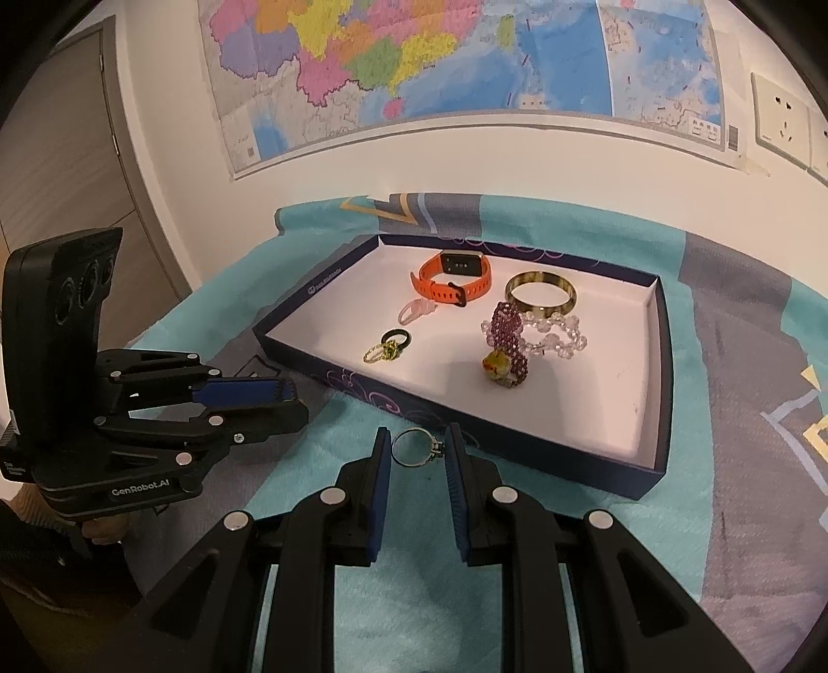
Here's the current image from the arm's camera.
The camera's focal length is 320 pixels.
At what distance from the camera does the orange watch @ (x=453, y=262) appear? 29.3 cm.
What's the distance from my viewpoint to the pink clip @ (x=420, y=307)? 26.3 cm.
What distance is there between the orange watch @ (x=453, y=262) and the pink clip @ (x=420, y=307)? 6.5 cm.
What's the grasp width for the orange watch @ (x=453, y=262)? 7.2 cm.
